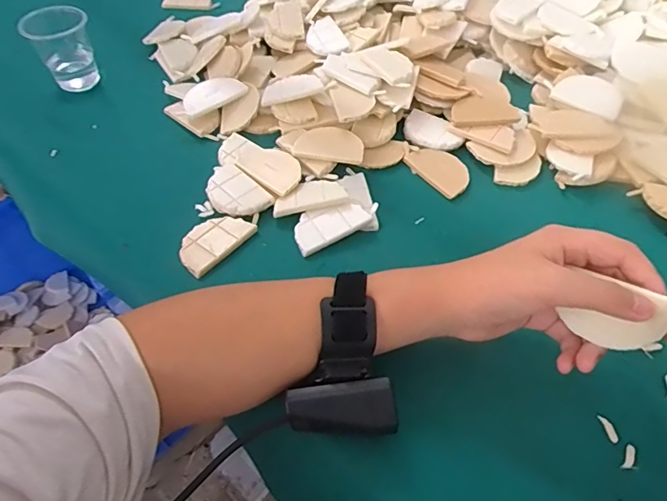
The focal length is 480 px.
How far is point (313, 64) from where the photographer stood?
1.835 ft

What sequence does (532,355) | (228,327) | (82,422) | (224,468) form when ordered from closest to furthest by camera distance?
(82,422)
(228,327)
(532,355)
(224,468)

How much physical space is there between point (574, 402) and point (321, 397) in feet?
0.596

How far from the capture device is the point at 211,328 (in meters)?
0.314

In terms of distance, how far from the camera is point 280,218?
432 millimetres

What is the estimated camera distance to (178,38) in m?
0.611

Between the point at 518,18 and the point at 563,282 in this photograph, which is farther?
the point at 518,18

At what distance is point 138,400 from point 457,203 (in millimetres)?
321

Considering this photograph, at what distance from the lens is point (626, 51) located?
0.532 metres

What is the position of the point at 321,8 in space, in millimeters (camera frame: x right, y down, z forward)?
(-15, -300, 597)

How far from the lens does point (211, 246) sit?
16.17 inches

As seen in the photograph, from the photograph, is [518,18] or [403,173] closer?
[403,173]

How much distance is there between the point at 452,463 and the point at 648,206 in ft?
0.972

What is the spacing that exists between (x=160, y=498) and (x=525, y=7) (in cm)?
107.5

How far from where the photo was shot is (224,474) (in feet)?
3.194

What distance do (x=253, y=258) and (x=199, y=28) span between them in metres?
0.372

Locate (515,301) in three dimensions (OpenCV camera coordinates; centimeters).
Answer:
(11.0, 3.1, 29.1)

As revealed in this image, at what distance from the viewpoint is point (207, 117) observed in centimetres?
51.2

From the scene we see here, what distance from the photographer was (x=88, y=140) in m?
0.507

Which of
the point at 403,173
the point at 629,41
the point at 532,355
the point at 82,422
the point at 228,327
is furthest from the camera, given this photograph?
the point at 629,41

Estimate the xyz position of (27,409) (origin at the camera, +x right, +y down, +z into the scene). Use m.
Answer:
(-0.164, 0.085, 0.258)

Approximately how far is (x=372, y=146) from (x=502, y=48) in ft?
0.785
